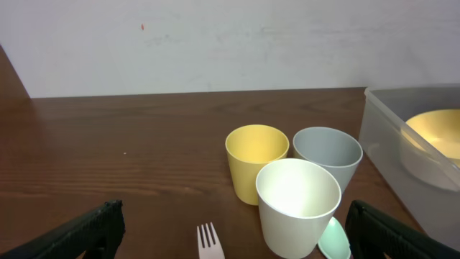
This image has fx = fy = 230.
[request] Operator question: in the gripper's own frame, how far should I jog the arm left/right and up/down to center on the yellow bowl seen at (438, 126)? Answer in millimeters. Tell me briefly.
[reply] Shift 311 mm right and 74 mm down.
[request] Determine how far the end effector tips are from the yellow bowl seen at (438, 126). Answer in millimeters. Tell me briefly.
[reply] 400 mm, roughly.
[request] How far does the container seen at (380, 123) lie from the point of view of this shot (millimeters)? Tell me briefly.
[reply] It's 314 mm away.
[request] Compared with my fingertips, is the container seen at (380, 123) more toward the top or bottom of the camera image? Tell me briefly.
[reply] The container seen at (380, 123) is closer to the top edge than the fingertips.
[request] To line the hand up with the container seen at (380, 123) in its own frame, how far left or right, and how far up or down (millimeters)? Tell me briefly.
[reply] Move the gripper 204 mm right and 58 mm down.
